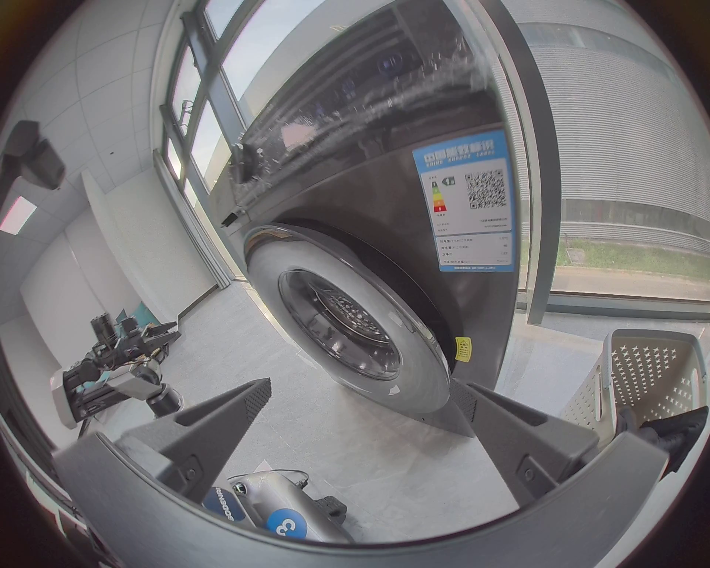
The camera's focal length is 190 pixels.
[request] the depth at the point at (467, 364)?
A) 45.5 cm
B) 23.2 cm
[reply] B)
[request] Which is at less depth: the point at (449, 448) or the point at (472, 360)?
A) the point at (472, 360)
B) the point at (449, 448)
[reply] A)
[request] Is the point at (263, 348) nearer than 50 cm to the camera or not?
A) Yes
B) No
[reply] B)
[request] So how far away from us is the point at (281, 428) in this picture?
A) 32.4 cm
B) 291.0 cm
C) 140.0 cm
D) 67.3 cm
[reply] D)
[request] depth of the point at (431, 140)
A) 17.4 cm
B) 6.7 cm
C) 10.8 cm
[reply] C)
[request] Checking: how far is the point at (209, 180) from my camera right now?
A) 279.1 cm
B) 449.8 cm
C) 173.2 cm
D) 724.7 cm
[reply] C)
